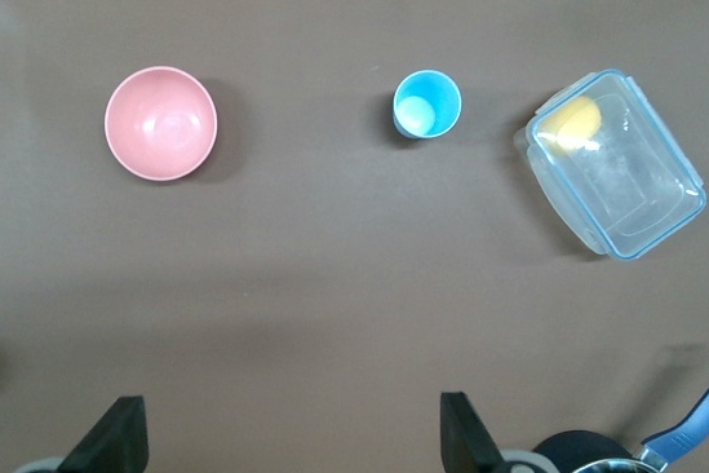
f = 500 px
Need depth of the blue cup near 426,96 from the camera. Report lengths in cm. About 63.1 centimeters.
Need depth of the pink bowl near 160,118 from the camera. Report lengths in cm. About 62.9 centimeters.
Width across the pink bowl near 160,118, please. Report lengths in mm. Maybe 131 millimeters.
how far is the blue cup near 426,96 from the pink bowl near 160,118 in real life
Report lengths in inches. Roughly 13.3 inches.
